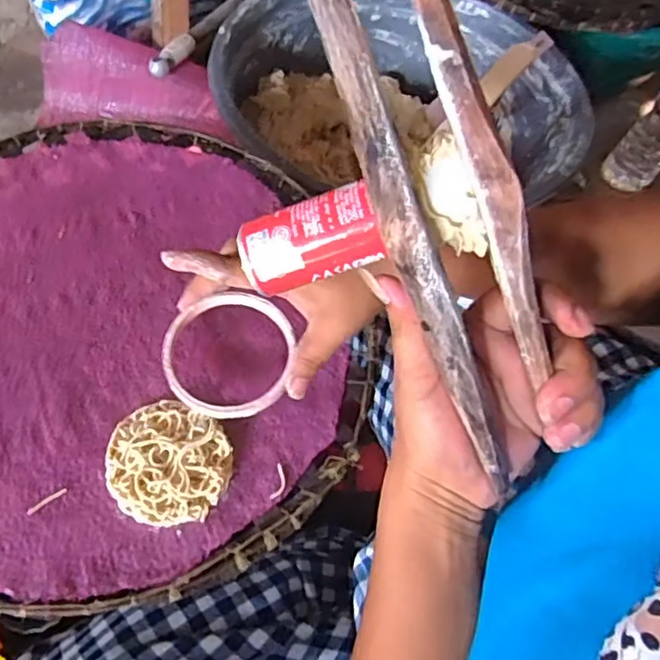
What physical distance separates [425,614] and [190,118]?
29.66 inches

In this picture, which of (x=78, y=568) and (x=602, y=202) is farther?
(x=602, y=202)

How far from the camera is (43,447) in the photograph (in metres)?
0.371

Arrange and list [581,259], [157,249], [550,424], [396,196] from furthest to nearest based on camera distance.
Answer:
[157,249] → [581,259] → [550,424] → [396,196]

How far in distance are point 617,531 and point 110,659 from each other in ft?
1.012

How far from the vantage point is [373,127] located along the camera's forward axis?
0.221m

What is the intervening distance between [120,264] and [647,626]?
0.383 metres

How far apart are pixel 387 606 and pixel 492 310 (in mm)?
146

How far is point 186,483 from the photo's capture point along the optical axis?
1.208 feet

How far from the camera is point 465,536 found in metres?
0.306

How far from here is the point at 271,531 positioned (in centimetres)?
37.1

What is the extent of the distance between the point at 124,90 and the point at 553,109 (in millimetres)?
550

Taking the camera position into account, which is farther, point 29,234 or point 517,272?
point 29,234

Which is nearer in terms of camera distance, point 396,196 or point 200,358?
point 396,196

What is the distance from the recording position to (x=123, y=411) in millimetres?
395

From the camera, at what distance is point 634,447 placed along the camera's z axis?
0.291 metres

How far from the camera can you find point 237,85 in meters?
0.758

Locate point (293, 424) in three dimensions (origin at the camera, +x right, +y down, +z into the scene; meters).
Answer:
(-0.025, 0.062, 0.409)

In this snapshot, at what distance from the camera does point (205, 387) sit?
416 millimetres

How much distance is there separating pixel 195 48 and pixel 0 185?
46.3cm

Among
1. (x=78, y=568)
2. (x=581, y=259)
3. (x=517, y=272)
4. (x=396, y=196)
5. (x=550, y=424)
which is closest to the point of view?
(x=396, y=196)

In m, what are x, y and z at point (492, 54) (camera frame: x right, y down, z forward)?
(0.205, -0.353, 0.808)

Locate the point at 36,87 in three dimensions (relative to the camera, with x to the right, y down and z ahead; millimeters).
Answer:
(-428, -354, 844)
